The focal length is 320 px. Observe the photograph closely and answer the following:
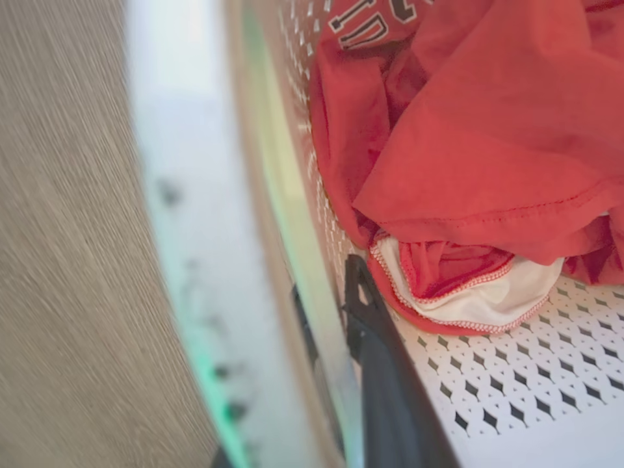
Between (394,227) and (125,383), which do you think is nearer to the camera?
(394,227)

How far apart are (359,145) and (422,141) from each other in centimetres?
3.1

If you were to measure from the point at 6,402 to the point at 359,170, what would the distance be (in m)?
0.407

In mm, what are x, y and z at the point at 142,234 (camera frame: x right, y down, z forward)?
(-136, 0, 269)

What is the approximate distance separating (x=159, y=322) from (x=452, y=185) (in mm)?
282

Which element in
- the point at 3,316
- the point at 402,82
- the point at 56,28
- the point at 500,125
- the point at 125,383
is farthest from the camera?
the point at 125,383

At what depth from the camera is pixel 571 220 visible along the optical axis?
11.8 centimetres

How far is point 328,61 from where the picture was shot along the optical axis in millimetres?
122

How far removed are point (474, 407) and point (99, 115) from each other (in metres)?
0.291

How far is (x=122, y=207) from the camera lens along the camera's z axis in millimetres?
260

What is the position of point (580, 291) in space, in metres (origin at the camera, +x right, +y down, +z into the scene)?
(0.150, 0.033, 0.162)

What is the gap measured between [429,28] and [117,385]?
38.4 centimetres

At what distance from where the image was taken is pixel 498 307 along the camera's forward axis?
0.151m

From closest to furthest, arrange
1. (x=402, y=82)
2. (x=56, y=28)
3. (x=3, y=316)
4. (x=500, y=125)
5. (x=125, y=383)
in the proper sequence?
(x=500, y=125), (x=402, y=82), (x=56, y=28), (x=3, y=316), (x=125, y=383)

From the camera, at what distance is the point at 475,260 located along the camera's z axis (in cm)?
14.8

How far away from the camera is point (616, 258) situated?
145mm

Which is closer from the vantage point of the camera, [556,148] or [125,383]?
[556,148]

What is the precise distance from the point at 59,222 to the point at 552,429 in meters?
0.336

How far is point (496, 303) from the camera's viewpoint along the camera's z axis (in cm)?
14.9

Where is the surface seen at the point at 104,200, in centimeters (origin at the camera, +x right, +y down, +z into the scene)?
(-15.8, -2.6, 25.7)

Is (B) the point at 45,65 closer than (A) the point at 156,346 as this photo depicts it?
Yes

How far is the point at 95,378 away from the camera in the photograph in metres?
0.318

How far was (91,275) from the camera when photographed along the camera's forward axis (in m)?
0.279
